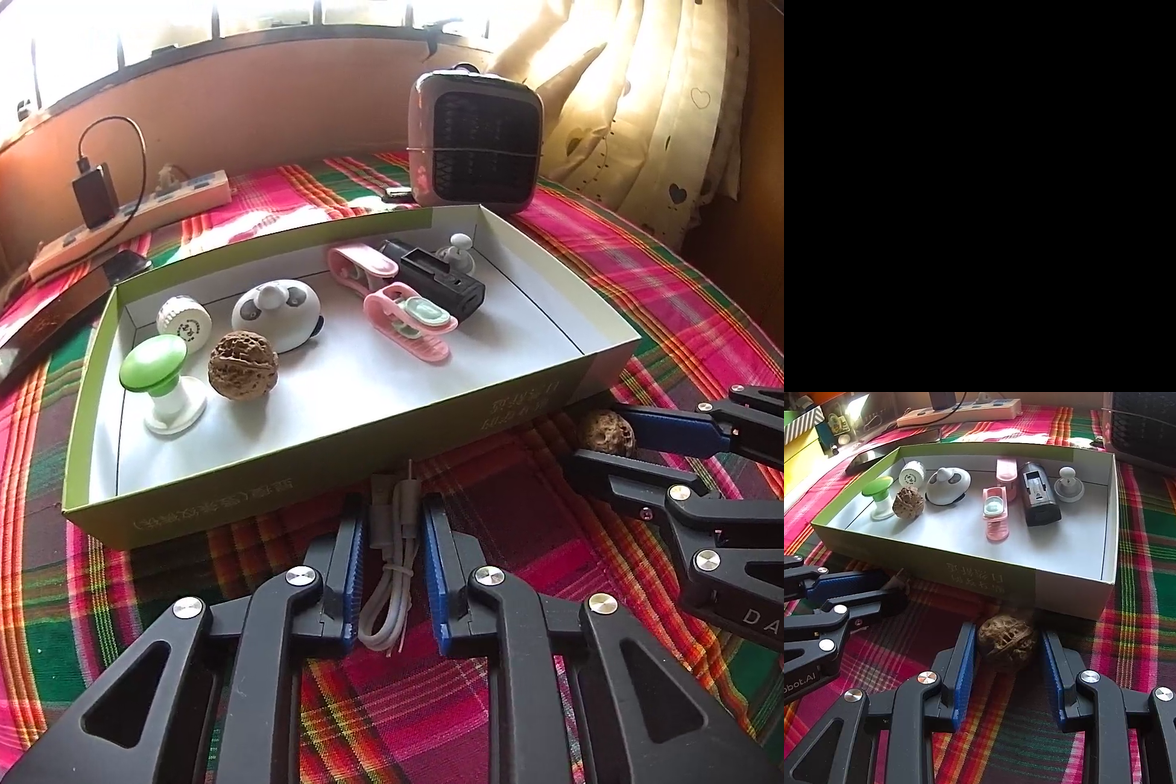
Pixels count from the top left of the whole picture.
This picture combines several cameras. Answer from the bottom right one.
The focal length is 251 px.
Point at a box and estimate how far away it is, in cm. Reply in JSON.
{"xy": [1072, 591], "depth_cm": 11.9}
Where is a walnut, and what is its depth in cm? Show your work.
Location: (1006, 644)
Edges: (985, 621), (1028, 658)
Size in the image = sqrt((1028 - 985)^2 + (658 - 621)^2) = 57 px
Real size ≈ 2.6 cm
Distance = focal length * real size / size in the image = 251 * 2.6 / 57 = 11.4 cm
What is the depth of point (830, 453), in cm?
45.2
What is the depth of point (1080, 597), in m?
0.120
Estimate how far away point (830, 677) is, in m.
0.084
